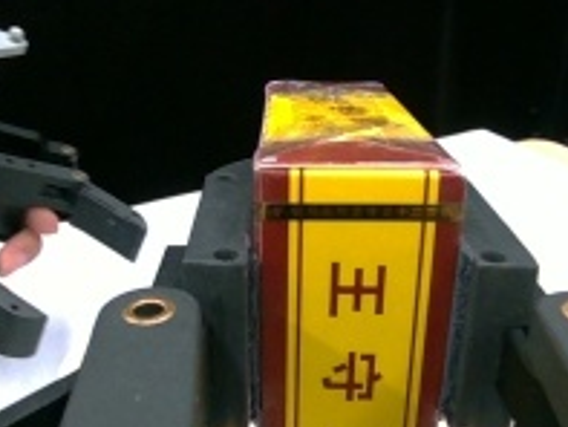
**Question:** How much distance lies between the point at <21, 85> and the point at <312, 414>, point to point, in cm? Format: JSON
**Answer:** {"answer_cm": 108.8}

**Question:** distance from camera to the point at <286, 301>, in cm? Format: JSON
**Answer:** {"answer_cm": 7.8}

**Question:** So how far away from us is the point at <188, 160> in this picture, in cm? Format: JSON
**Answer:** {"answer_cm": 120.8}

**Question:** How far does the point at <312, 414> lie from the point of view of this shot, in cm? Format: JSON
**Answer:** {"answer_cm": 8.4}

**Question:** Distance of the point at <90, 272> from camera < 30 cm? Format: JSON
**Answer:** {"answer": false}

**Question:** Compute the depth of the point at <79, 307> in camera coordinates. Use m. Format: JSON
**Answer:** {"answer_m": 0.375}

